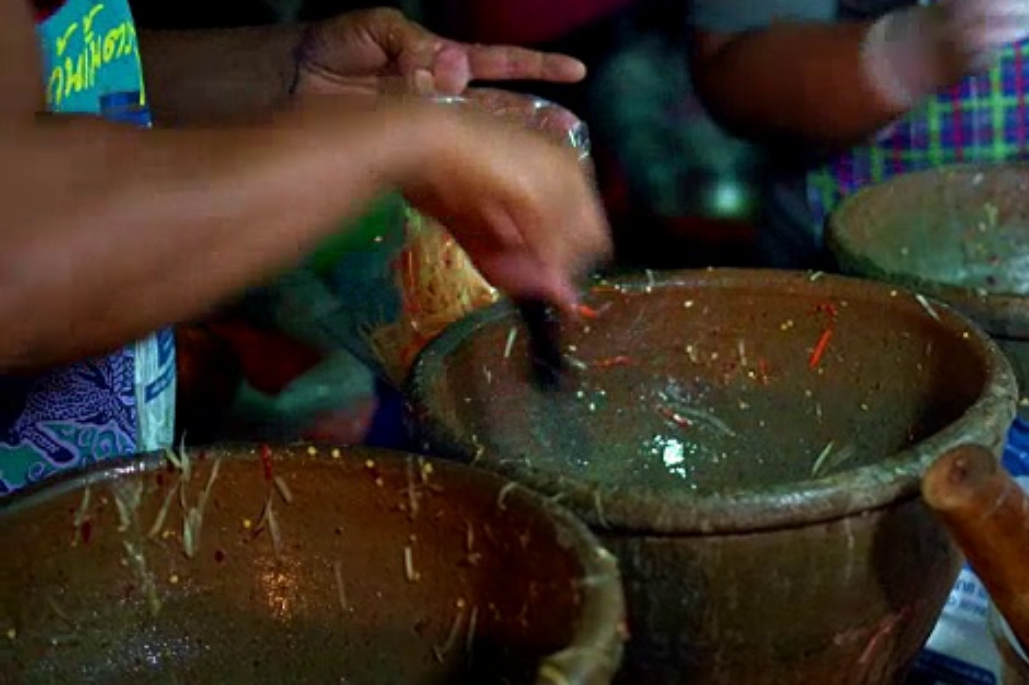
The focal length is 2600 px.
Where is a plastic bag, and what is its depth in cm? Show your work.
Location: (403, 263)
Edge pixels: (325, 342), (559, 106)
Size in the image = √((559 − 325)² + (342 − 106)²) = 332 px
True size ≈ 19.7 cm
Depth = focal length × true size ÷ size in the image = 2600 × 19.7 ÷ 332 = 154.3 cm
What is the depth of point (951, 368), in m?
1.408
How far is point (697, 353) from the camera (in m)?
1.491
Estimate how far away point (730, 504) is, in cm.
122.5
